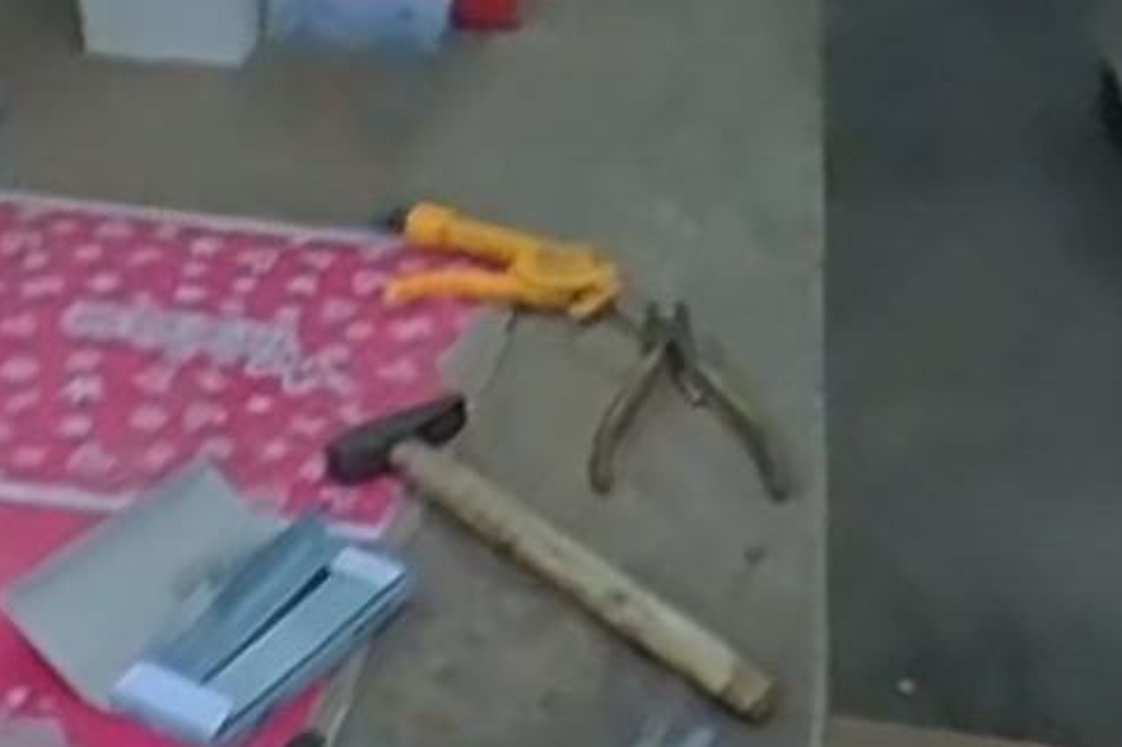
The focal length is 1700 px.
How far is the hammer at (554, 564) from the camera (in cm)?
74.3
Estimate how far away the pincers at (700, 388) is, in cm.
84.6
